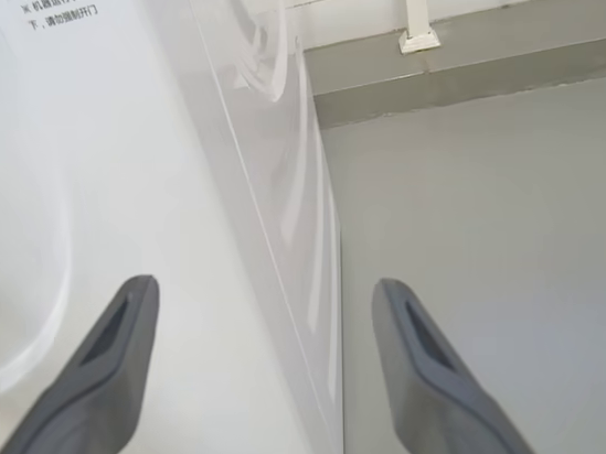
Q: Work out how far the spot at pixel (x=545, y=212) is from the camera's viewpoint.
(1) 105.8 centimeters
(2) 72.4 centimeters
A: (2) 72.4 centimeters
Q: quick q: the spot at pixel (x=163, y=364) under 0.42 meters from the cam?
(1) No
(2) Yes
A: (2) Yes
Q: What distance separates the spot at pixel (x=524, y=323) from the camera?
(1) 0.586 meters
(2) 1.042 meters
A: (1) 0.586 meters
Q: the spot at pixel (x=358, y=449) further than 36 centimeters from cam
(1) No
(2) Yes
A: (2) Yes
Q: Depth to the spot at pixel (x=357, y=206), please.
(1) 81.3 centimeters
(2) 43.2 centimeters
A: (1) 81.3 centimeters
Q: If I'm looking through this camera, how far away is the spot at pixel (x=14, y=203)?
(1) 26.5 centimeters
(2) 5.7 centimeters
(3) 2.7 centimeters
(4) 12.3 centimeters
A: (1) 26.5 centimeters
